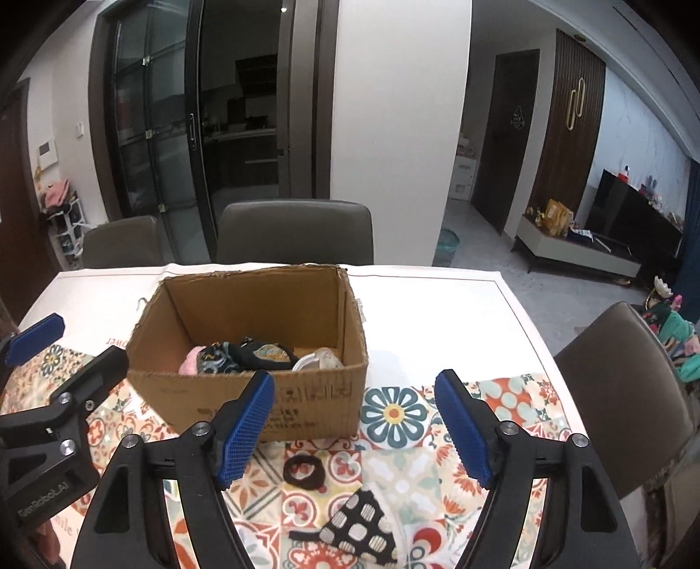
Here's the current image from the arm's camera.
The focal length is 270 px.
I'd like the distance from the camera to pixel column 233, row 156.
108.0 in

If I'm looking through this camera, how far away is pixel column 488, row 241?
92.9 in

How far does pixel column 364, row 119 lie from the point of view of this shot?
39.4 in

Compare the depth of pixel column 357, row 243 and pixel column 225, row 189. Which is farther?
pixel column 225, row 189

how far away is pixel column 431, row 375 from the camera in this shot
14.8 in

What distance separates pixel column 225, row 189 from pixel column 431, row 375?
139.5 in

